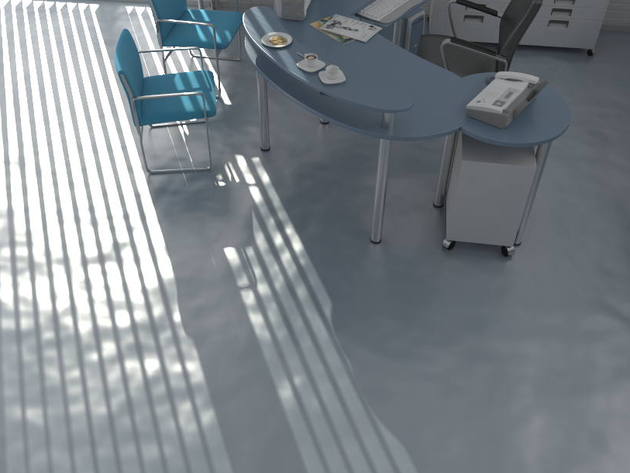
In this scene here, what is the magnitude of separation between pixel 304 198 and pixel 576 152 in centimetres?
178

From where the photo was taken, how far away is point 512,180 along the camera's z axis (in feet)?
11.1

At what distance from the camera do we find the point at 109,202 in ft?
13.1

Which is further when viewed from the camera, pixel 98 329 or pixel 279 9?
pixel 279 9

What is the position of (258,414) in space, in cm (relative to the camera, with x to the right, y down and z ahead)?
(-25, 78, 300)

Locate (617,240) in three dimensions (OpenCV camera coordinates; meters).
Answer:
(1.66, 0.02, 3.81)

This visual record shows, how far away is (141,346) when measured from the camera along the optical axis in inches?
128

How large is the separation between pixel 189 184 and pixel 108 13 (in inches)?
95.0

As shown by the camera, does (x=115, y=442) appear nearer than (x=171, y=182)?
Yes

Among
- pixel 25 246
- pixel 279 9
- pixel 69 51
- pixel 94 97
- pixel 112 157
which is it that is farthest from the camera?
pixel 69 51

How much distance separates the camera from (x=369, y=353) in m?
3.24

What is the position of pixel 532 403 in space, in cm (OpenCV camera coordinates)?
(96, 74, 306)

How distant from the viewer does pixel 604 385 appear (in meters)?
3.13

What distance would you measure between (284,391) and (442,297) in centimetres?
97

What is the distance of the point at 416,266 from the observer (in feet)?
12.0

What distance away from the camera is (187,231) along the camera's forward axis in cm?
382

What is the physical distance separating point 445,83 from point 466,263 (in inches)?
37.2

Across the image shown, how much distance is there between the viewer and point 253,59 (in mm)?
3693

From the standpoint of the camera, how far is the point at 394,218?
392 centimetres

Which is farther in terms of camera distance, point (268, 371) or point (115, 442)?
point (268, 371)

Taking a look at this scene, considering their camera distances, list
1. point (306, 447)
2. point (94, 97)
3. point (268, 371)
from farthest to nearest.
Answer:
point (94, 97) → point (268, 371) → point (306, 447)

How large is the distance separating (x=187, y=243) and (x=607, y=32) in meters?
3.88

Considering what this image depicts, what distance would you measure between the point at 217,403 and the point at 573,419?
5.10ft
